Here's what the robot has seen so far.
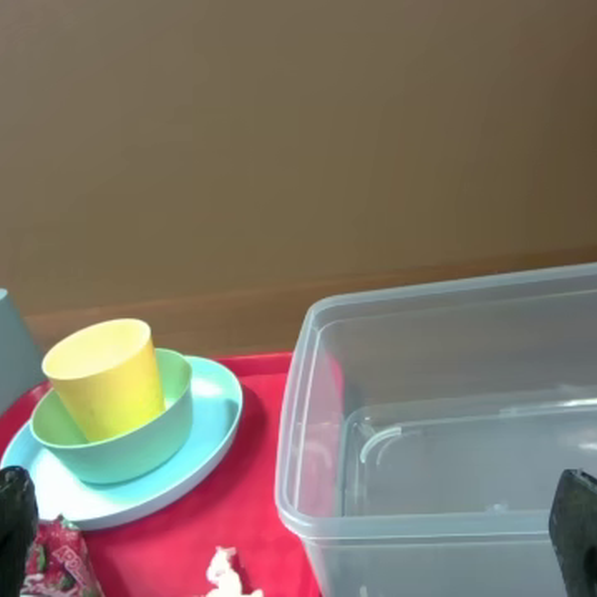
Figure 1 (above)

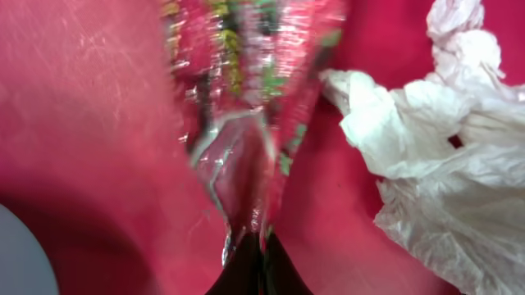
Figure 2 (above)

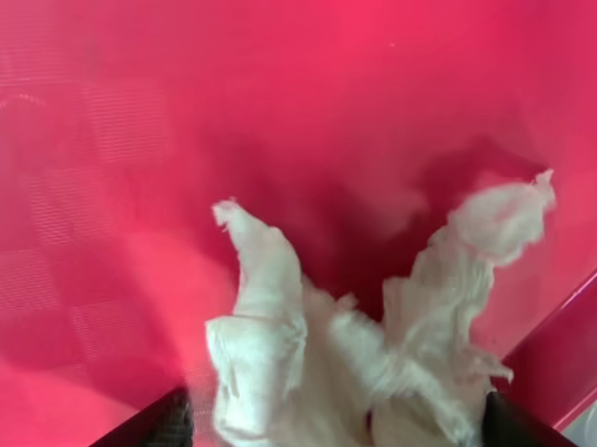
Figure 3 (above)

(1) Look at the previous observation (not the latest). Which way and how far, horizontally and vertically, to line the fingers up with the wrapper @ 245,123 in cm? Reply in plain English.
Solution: About 0.5 cm to the left and 4.2 cm up.
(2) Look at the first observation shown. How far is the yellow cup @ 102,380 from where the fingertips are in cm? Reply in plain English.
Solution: Around 27.7 cm, I'd say.
